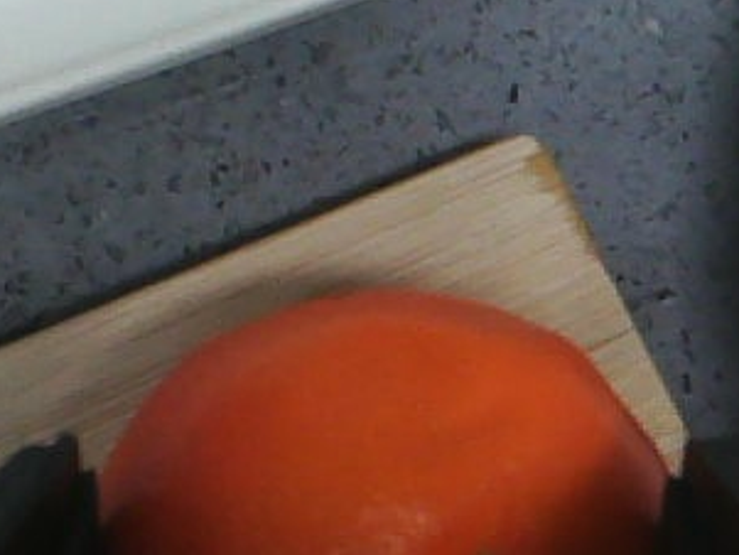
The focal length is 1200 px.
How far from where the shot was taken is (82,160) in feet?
0.605

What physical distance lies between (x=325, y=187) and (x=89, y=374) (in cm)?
4.9

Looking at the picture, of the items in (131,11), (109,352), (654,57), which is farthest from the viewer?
(654,57)

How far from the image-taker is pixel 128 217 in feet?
0.602

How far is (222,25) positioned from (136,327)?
48 millimetres

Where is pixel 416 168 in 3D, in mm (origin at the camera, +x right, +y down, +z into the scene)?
(8, -18, 193)

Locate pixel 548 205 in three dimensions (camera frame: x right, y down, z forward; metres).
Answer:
(0.027, -0.011, 0.179)

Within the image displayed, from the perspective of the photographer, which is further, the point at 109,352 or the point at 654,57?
the point at 654,57

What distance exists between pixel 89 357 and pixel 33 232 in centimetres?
2.7

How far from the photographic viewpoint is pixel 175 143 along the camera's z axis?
187 millimetres

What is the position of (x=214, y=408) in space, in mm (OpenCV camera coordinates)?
(-15, 13, 119)

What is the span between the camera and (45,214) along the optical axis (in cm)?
18.2

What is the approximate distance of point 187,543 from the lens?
11.2cm

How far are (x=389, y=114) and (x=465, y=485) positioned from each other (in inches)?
3.77

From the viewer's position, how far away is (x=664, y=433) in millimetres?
175

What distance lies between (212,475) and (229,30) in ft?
0.285

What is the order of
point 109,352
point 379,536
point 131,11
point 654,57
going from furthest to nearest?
1. point 654,57
2. point 131,11
3. point 109,352
4. point 379,536

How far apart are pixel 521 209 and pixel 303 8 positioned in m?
0.045

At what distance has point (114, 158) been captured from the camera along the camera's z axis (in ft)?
0.607

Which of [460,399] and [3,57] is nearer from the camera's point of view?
[460,399]

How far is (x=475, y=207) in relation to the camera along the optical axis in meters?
0.177

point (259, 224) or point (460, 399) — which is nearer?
point (460, 399)

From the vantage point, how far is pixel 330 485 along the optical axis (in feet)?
0.359
